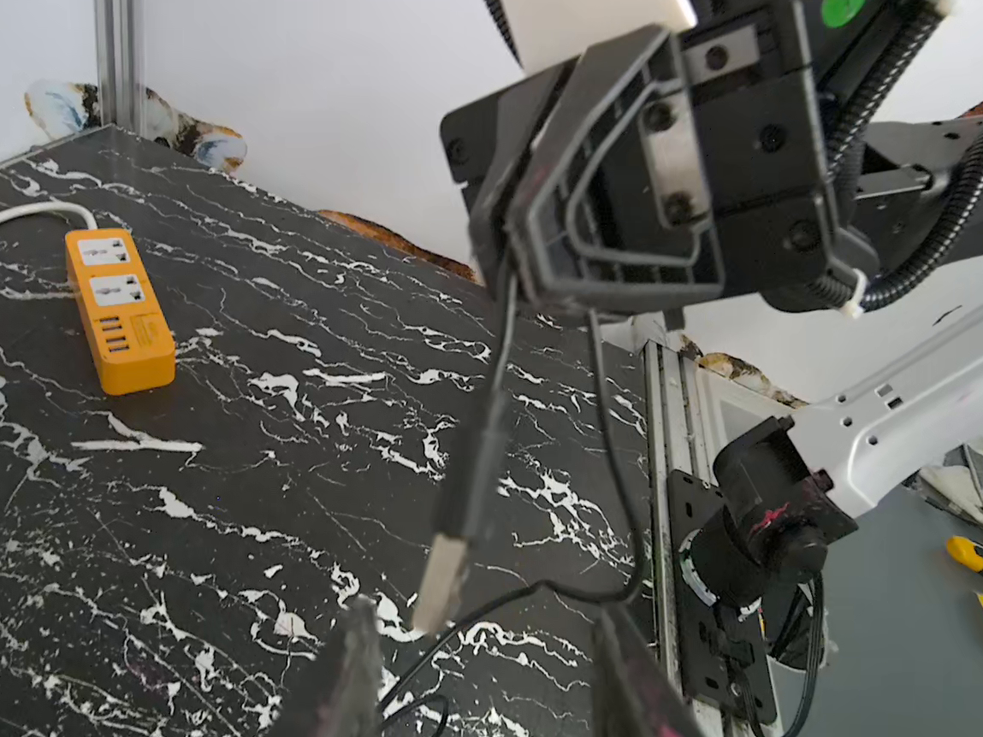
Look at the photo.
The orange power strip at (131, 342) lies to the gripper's left.
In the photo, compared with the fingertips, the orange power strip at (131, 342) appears higher.
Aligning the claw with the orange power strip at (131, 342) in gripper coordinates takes 27 centimeters left and 13 centimeters down.
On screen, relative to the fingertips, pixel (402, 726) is lower.
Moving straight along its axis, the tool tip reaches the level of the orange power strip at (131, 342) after 31 centimeters.
